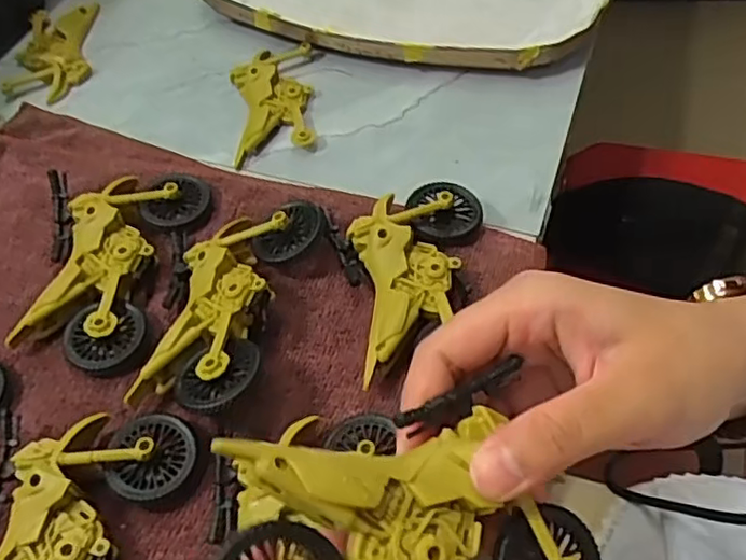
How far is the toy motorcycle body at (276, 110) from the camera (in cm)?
42.8
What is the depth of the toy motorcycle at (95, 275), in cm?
34.1
